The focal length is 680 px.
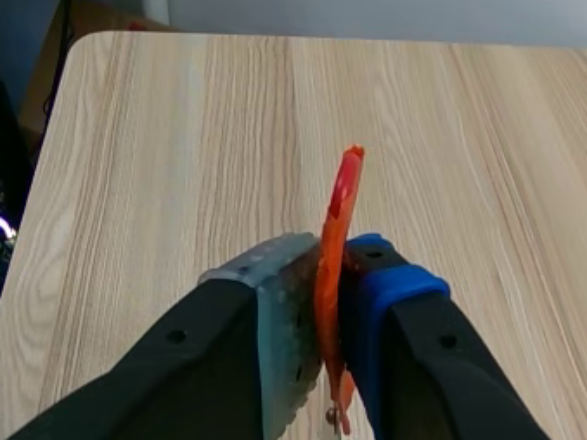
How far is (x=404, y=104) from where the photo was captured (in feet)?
2.044

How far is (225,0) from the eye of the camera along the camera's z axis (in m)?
0.954

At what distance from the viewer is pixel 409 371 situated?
89 mm

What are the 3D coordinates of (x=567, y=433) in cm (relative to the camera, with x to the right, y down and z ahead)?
(17.0, 13.4, 40.0)

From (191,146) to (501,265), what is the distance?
267 millimetres

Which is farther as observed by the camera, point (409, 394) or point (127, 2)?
point (127, 2)

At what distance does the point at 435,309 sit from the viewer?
0.319 feet

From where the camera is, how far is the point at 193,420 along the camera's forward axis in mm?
86

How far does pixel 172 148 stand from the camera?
1.874 ft

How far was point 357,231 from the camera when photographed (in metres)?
0.513

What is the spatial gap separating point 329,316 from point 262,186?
42.7 cm

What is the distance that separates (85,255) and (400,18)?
50.8cm

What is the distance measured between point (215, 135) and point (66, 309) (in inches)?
7.66

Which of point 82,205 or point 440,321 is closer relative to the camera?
point 440,321

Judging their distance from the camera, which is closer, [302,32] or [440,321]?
[440,321]

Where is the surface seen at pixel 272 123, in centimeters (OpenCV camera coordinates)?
(-1.6, -8.2, 59.7)

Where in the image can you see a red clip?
[347,203]

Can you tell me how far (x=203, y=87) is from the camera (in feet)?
2.060
